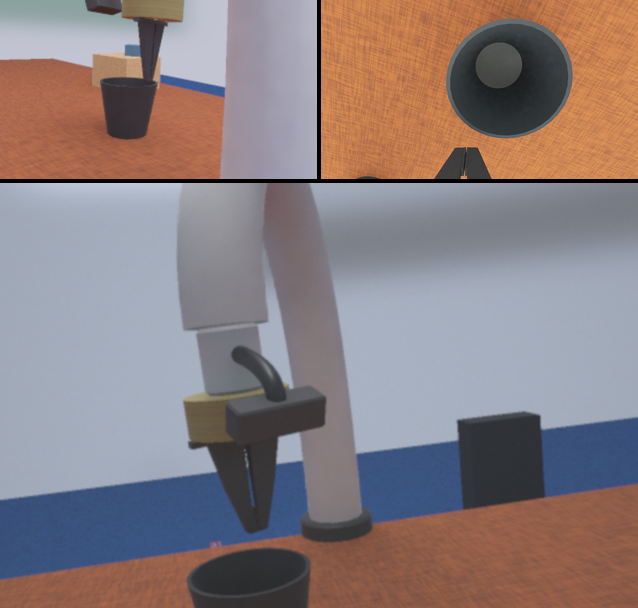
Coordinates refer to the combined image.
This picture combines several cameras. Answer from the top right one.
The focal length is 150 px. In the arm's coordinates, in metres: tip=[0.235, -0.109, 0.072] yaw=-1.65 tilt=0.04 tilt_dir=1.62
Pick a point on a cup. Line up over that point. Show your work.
Cup: at (509, 78)
Going straight down, the gripper lands at: (474, 101)
Gap right in the picture: about 0.043 m
Gap up in the picture: about 0.034 m
Picture right, in the arm's axes = (cos(yaw), sin(yaw)) = (cos(-1.65), sin(-1.65)) = (-0.079, -0.997)
Picture up, in the arm's axes = (-sin(yaw), cos(yaw)) = (0.997, -0.079)
Move = gap right * picture right + gap up * picture up = 0.043 * (-0.079, -0.997) + 0.034 * (0.997, -0.079) = (0.031, -0.046) m
Target = tip + move = (0.235, -0.109) + (0.031, -0.046) = (0.266, -0.155) m
Length of the move = sqrt(0.031^2 + (-0.046)^2) = 0.055 m
Lined up already (within 0.02 m)? 0.055 >= 0.02, so no
